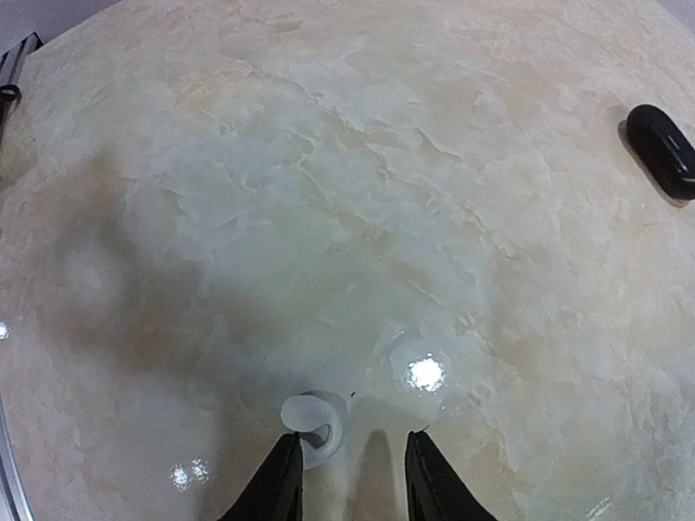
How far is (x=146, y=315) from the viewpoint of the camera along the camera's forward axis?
0.468ft

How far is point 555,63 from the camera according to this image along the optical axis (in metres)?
0.202

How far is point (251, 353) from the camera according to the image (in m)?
0.137

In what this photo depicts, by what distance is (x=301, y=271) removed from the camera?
149 millimetres

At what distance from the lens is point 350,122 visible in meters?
0.179

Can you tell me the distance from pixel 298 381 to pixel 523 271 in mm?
104

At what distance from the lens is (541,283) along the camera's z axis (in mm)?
146

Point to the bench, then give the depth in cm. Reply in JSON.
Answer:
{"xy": [327, 163], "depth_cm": 16.9}

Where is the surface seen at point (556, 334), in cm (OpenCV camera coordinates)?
(8.7, 3.2, 13.7)

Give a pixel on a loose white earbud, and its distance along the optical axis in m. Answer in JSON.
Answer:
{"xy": [313, 424], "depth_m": 0.127}

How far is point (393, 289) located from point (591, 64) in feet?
0.754

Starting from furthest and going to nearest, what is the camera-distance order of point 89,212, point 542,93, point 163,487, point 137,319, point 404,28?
point 404,28 > point 542,93 > point 89,212 > point 137,319 > point 163,487

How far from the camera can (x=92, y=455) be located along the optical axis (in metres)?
0.118

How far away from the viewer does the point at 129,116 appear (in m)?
0.187

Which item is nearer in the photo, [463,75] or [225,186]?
[225,186]

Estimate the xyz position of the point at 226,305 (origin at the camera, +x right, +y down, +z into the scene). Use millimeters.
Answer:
(-50, 19, 144)

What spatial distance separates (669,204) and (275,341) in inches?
9.01

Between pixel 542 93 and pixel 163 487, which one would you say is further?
pixel 542 93

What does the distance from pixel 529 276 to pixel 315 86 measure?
0.483ft
